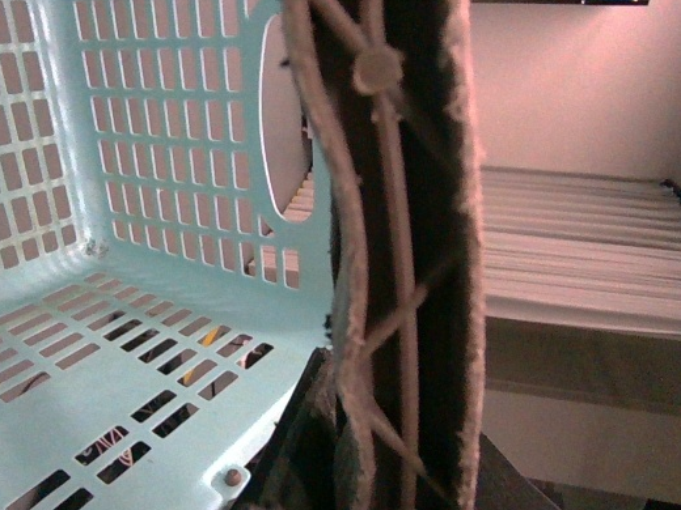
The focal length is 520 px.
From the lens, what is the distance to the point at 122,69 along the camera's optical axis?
0.302m

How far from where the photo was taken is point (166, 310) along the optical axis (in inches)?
12.41

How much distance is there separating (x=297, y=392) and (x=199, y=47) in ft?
0.796

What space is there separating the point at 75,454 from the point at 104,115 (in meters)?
0.201

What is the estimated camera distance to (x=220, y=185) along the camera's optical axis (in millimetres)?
305

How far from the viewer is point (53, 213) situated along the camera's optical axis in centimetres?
32.8

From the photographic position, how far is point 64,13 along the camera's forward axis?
29.2cm

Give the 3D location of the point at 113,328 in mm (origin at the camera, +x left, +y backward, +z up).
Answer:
(133, -297, -43)

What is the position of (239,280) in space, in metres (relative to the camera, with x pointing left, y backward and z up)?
(0.063, -0.319, -0.016)

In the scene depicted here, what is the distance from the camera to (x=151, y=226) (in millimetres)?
340

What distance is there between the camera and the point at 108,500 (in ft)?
0.674

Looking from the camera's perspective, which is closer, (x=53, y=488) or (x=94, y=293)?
(x=53, y=488)

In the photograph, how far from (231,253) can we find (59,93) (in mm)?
144

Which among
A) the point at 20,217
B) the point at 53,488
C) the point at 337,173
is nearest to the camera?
the point at 337,173

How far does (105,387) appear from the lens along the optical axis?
0.259 meters

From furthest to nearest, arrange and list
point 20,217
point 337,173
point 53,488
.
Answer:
point 20,217, point 53,488, point 337,173

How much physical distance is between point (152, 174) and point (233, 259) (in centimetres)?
7.6

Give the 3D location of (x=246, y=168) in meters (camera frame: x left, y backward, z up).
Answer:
(0.053, -0.290, 0.049)

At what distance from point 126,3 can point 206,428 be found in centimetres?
23.3

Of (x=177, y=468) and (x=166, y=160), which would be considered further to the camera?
(x=166, y=160)

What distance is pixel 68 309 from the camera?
311mm
